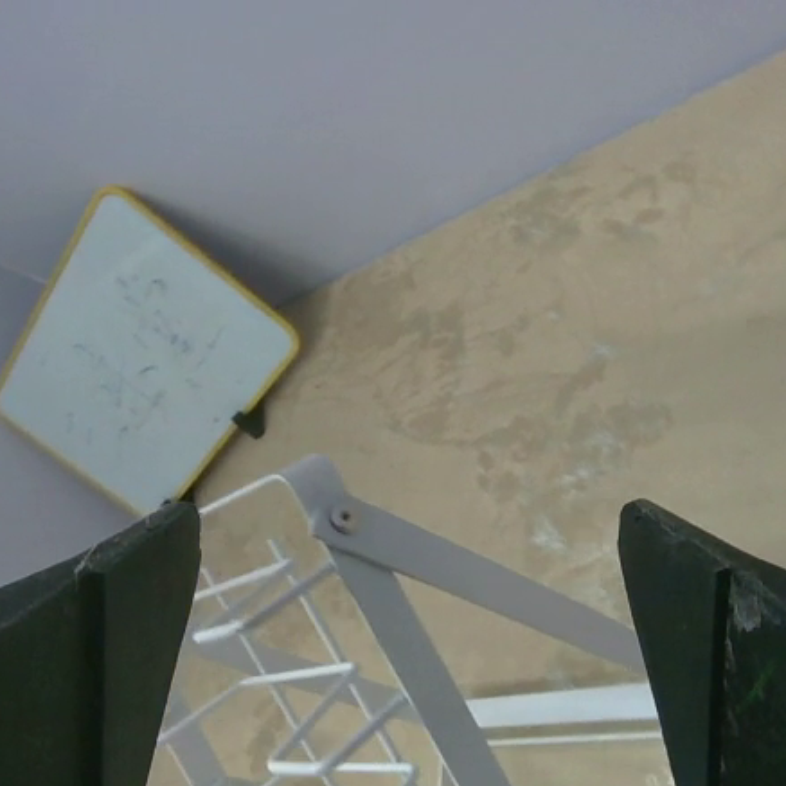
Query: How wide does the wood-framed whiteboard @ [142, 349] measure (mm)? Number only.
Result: 211
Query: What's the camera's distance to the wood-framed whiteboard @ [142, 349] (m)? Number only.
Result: 0.654
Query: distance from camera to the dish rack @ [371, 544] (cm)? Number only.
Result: 17.1
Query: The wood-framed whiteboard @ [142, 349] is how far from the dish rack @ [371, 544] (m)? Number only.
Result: 0.551
